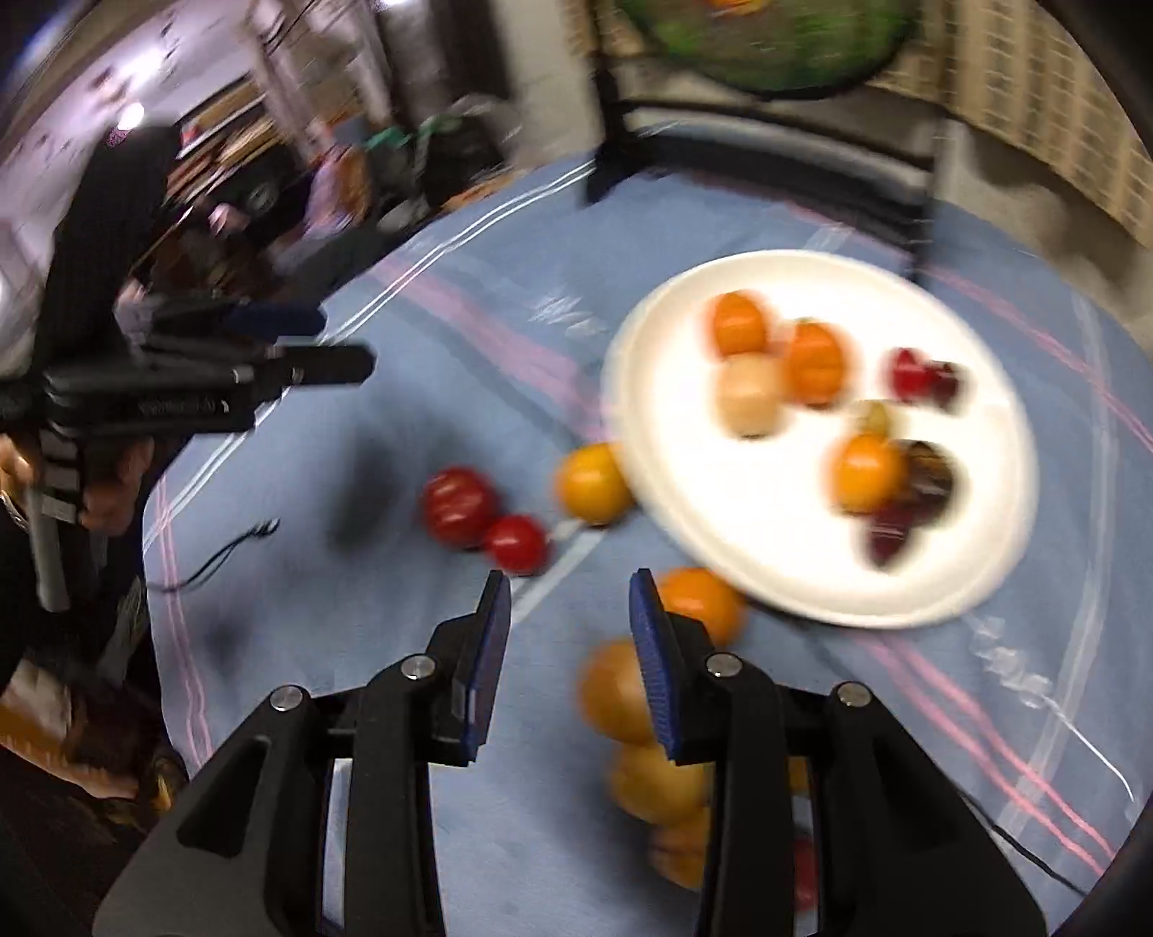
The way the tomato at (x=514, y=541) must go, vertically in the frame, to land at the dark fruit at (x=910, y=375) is up.
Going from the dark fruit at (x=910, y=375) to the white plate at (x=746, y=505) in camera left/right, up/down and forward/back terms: 0.111 meters to the left, 0.072 meters down and 0.008 meters forward.
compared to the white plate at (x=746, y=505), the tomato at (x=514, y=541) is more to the left in this shot.
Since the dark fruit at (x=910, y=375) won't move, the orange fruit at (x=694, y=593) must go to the right in the image to meet it.
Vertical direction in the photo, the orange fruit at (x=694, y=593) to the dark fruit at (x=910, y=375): up.
